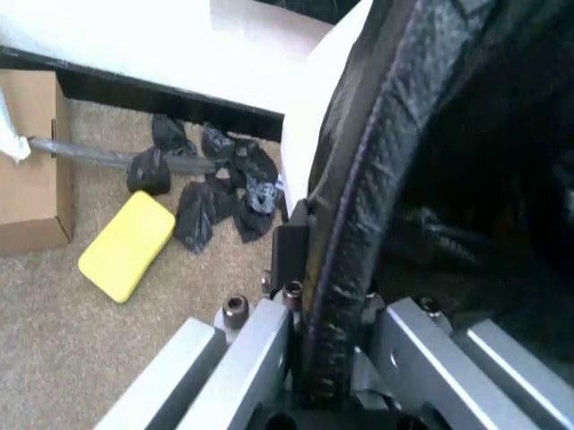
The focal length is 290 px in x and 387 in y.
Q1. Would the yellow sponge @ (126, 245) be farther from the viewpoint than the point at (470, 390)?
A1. Yep.

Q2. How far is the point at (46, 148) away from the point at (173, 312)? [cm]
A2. Roughly 22.5 centimeters in a straight line.

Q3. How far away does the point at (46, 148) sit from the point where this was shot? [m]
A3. I'd estimate 0.367 meters.

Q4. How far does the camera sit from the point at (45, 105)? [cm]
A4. Around 40.1 centimeters.

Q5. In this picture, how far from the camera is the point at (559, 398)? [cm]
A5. 6.2 centimeters from the camera.

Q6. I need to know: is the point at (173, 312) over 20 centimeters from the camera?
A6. Yep.

